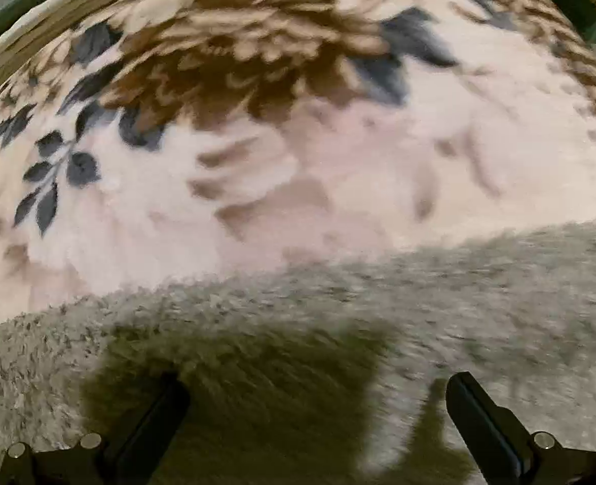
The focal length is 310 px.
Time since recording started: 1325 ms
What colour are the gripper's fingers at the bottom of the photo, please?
The gripper's fingers are black.
Quick one: depth of the floral blanket at pixel [263, 142]?
16.2 centimeters
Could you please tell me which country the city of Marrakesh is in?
Marrakesh is in Morocco.
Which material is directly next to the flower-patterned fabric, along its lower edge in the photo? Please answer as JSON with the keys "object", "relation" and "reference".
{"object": "fluffy material", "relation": "next to", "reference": "flower-patterned fabric"}
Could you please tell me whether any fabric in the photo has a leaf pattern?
Yes, one of the fabrics has a pattern with leaves on it.
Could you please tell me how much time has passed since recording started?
1325 ms
